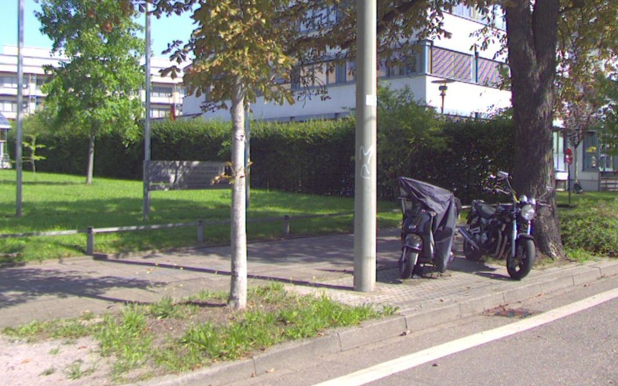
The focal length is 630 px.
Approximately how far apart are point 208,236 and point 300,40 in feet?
12.9

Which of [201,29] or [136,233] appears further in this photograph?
[136,233]

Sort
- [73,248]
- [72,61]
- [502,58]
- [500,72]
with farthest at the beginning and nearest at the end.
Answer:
[72,61] > [500,72] > [502,58] > [73,248]

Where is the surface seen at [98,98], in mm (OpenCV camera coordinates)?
(-9182, -3992, 26656)

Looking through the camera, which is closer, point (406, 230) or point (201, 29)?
point (201, 29)

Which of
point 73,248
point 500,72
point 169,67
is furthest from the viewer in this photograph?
point 500,72

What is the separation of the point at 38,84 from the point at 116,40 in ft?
12.6

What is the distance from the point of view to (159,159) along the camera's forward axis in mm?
14248

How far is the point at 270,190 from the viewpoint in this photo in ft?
84.4

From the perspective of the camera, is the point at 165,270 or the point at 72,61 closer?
the point at 165,270

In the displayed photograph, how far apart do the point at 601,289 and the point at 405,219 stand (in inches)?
104

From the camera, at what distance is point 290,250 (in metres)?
10.9

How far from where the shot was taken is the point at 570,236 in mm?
11989

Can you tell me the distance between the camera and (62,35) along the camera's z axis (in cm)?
2621

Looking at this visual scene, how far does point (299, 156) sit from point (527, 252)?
18.3 metres

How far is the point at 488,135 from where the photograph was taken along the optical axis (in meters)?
20.9

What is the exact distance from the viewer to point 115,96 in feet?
86.6

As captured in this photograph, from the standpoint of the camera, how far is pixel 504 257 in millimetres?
9522

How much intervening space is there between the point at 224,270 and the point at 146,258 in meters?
1.48

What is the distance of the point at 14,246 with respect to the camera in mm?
9012

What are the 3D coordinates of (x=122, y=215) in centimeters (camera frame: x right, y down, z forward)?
(-433, 51, 1430)

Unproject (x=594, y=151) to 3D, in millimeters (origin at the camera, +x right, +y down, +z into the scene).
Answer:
(17634, -2546, 40489)

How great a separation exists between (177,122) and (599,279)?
26971 mm
